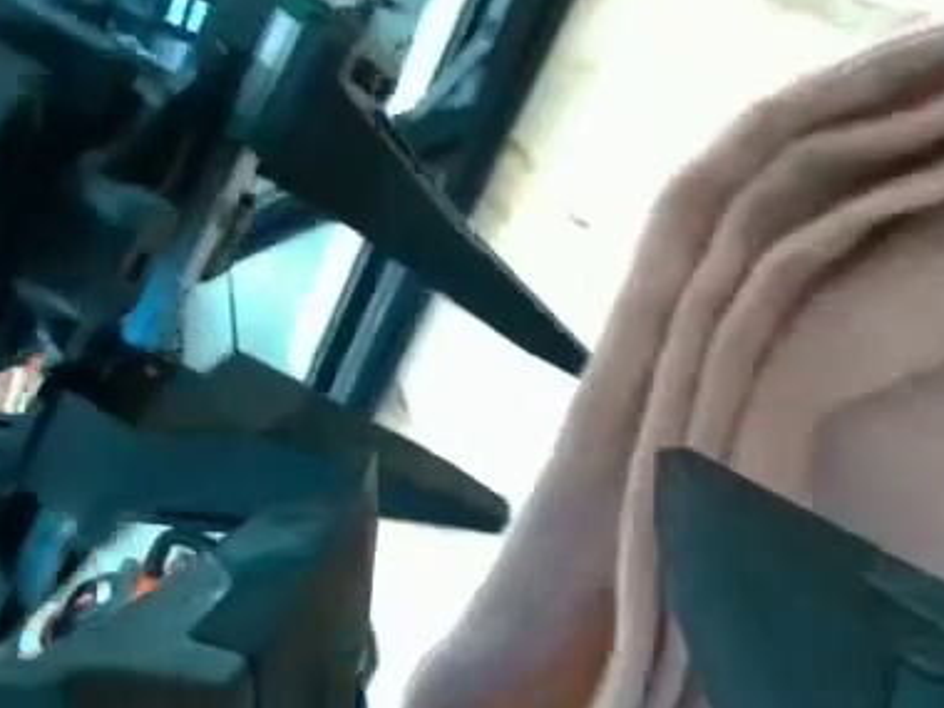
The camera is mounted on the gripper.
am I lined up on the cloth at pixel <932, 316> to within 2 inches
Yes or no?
No.
